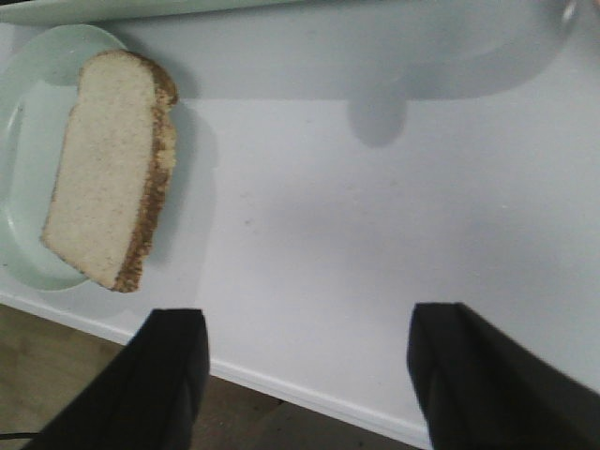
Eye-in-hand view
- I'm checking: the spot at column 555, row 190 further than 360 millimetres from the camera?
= no
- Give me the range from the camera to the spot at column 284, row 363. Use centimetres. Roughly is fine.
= 25
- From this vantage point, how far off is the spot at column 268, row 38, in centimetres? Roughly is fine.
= 28
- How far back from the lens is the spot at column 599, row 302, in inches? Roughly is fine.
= 8
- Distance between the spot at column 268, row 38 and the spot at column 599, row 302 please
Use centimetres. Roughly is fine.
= 22
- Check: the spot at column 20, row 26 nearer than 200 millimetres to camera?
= no
